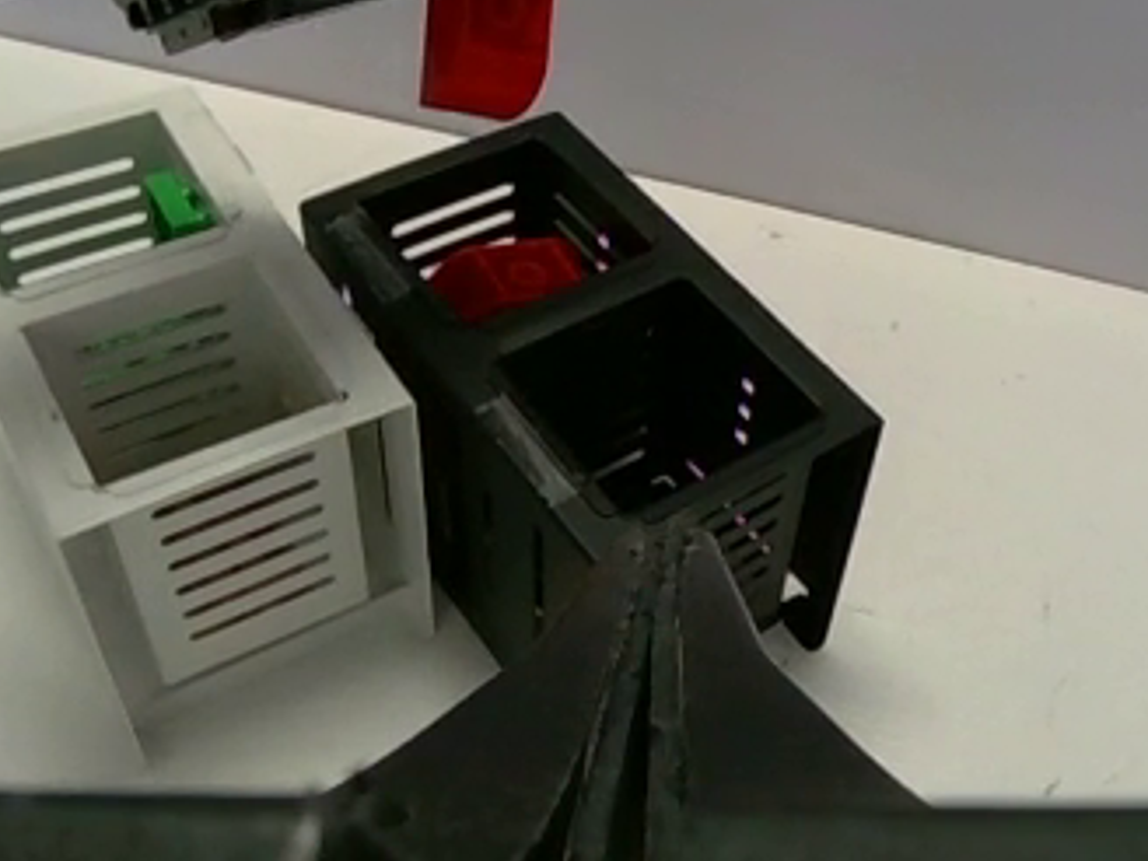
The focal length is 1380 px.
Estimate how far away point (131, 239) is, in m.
0.53
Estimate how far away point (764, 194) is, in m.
0.70
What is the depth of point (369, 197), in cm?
47.9
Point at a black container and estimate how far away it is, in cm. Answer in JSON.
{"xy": [607, 407], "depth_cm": 48.8}
